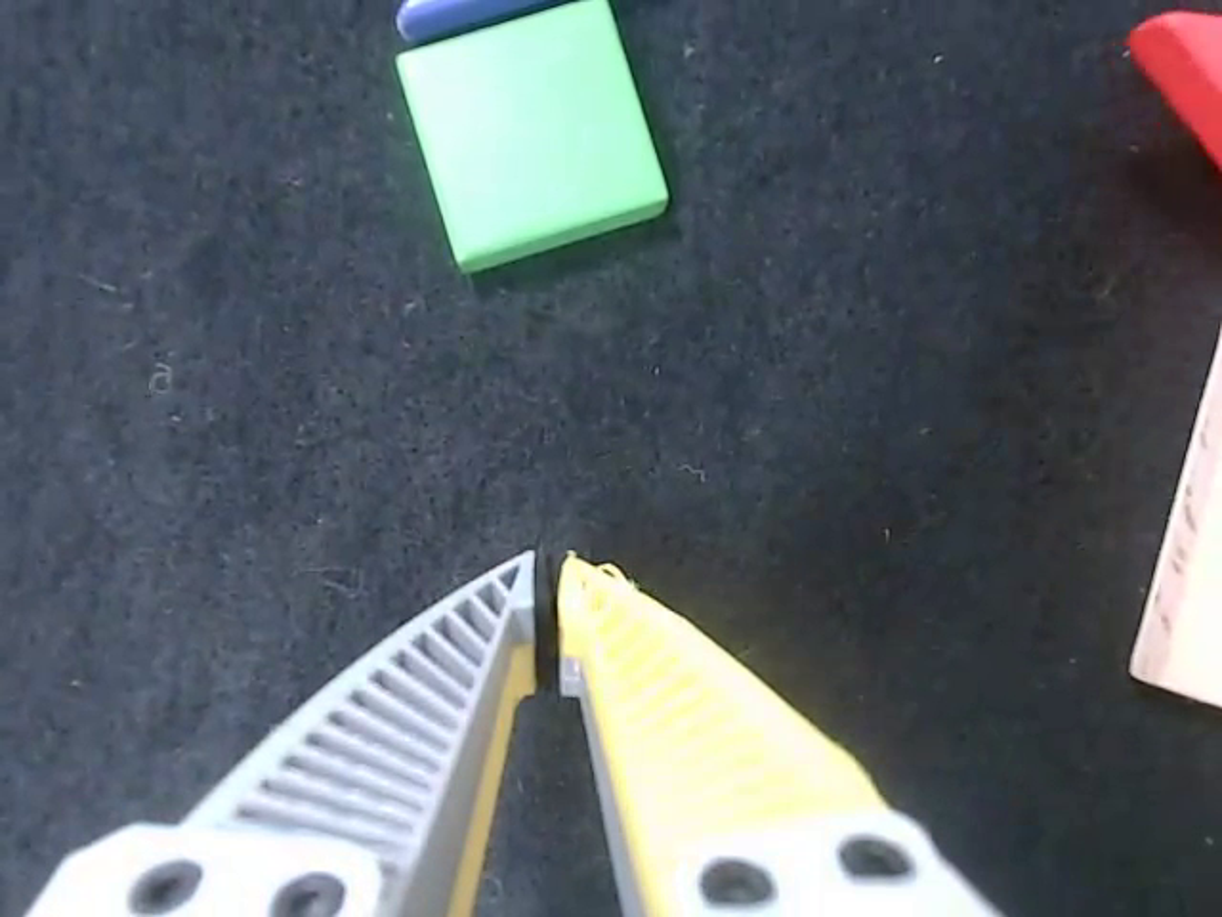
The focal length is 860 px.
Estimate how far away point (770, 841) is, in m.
0.078
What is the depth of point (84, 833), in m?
0.156
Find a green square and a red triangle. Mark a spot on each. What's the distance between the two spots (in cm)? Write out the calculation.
Green square: pixel (529, 132), depth ≈ 15.0 cm
Red triangle: pixel (1182, 79), depth ≈ 14.6 cm
Gap in the image plane ≈ 11.1 cm
Depth gap = 15.0 − 14.6 = 0.4 cm
Straight-line distance = √(gap in the image plane² + depth gap²) = √(11.1² + 0.4²) = 11.1 cm
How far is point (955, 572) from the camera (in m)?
0.153
